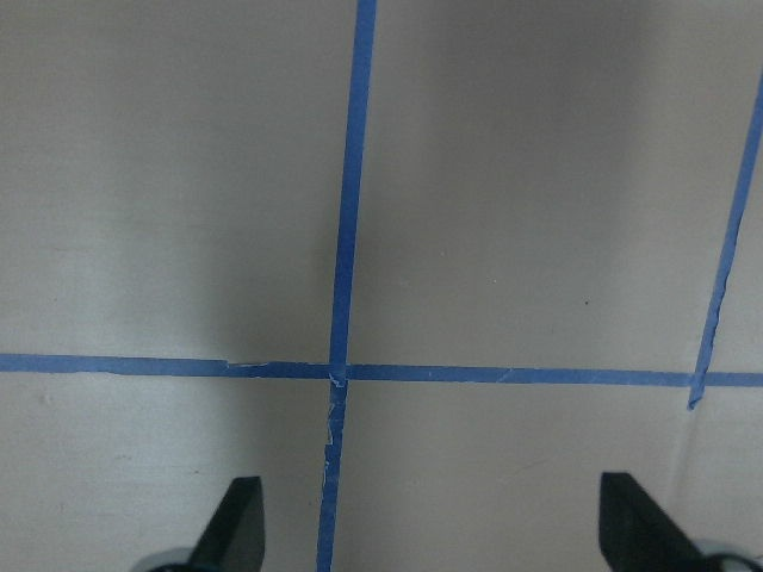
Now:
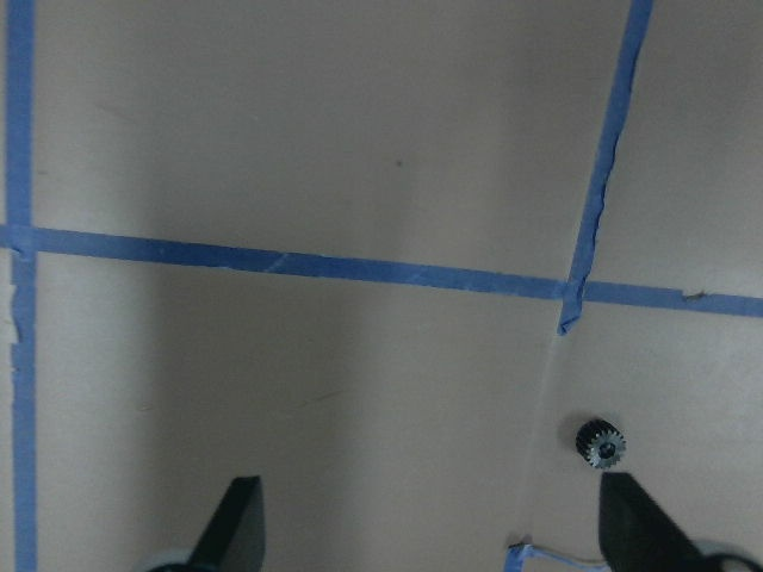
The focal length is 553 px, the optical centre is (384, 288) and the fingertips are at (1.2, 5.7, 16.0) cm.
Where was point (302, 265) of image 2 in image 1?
[521, 375]
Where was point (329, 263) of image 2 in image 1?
[539, 373]
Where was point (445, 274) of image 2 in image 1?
[614, 375]
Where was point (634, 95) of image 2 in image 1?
[738, 248]
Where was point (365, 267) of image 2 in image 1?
[562, 374]
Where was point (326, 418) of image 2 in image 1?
[532, 481]
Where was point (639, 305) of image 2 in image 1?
[741, 386]
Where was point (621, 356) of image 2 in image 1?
[730, 422]
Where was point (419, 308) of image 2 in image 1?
[596, 399]
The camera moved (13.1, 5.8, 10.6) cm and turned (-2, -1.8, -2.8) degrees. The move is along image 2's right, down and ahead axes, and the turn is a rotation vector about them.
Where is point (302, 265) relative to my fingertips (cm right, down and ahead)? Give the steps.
Same point in image 1: (521, 375)
Lens distortion: small
With the camera's turn undone = (521, 375) rotated by (2, 1.8, 2.8) degrees = (535, 363)
Parallax in x = 535 - 302 = 233 px
Pixels from centre = 535 - 384 = 151 px
Depth = (focal length × move right - pixels from centre × move ahead) / parallax = (553 × 13.1 - 151 × 10.6) / 233 = (7244.3 - 1600.6) / 233 = 5643.7 / 233 = 24.2 cm
Right of the camera = (x - centre x) × depth / focal length = (302 - 384) × 24.2 / 553 = -3.6 cm
Down from the camera = (y - centre y) × depth / focal length = (265 - 288) × 24.2 / 553 = -1.0 cm
Offset = (right, down, depth) - fingertips = (-3.6, -1.0, 24.2) - (1.2, 5.7, 16.0) = (-4.8, -6.7, 8.2) cm
Is that point where the fingertips would close? no
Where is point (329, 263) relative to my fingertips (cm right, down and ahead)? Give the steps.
Same point in image 1: (539, 373)
Lens distortion: small
With the camera's turn undone = (539, 373) rotated by (2, 1.8, 2.8) degrees = (553, 362)
Parallax in x = 553 - 329 = 224 px
Pixels from centre = 553 - 384 = 169 px
Depth = (focal length × move right - pixels from centre × move ahead) / parallax = (553 × 13.1 - 169 × 10.6) / 224 = (7244.3 - 1791.4) / 224 = 5452.9 / 224 = 24.3 cm
Right of the camera = (x - centre x) × depth / focal length = (329 - 384) × 24.3 / 553 = -2.4 cm
Down from the camera = (y - centre y) × depth / focal length = (263 - 288) × 24.3 / 553 = -1.1 cm
Offset = (right, down, depth) - fingertips = (-2.4, -1.1, 24.3) - (1.2, 5.7, 16.0) = (-3.6, -6.8, 8.3) cm
Is that point where the fingertips would close? no
